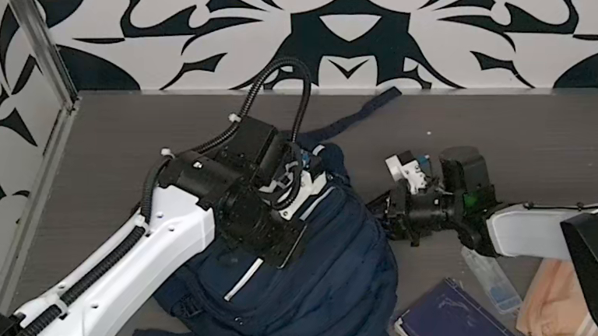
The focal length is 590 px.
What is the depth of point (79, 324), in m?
0.45
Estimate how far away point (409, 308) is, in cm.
91.7
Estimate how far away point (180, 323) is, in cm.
87.5
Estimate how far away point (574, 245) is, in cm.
57.8
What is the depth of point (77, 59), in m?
1.22
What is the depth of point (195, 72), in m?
1.25
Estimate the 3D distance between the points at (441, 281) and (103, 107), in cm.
77.5
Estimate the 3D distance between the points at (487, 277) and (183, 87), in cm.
73.3
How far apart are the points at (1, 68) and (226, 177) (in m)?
0.70
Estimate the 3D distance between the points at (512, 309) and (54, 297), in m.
0.70
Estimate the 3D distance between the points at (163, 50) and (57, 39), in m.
0.21
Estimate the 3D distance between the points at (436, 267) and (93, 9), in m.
0.80
